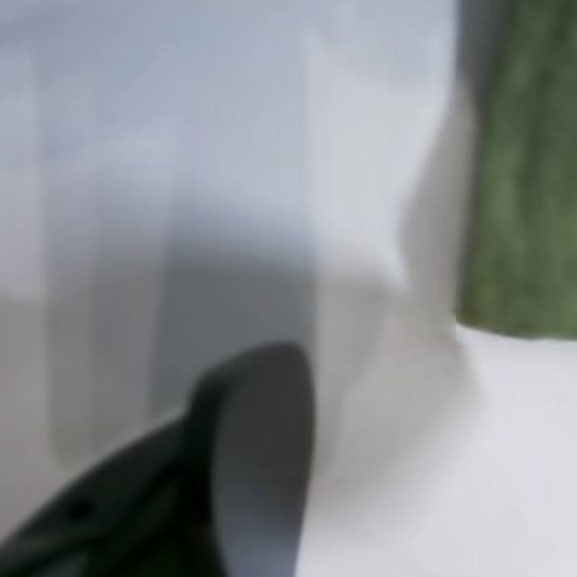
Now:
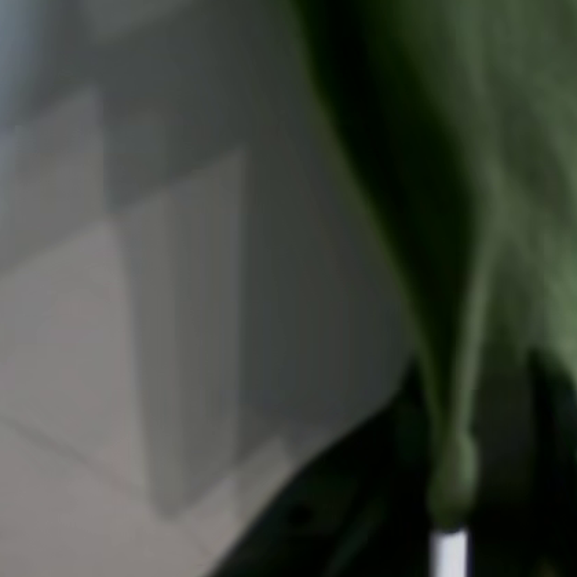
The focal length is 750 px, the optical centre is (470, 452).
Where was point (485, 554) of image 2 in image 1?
moved
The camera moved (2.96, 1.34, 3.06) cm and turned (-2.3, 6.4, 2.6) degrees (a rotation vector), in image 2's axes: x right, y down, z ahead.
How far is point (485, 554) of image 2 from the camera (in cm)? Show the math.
In image 1: it moved, so can't triangulate
Depth by eye ~ 9.4 cm
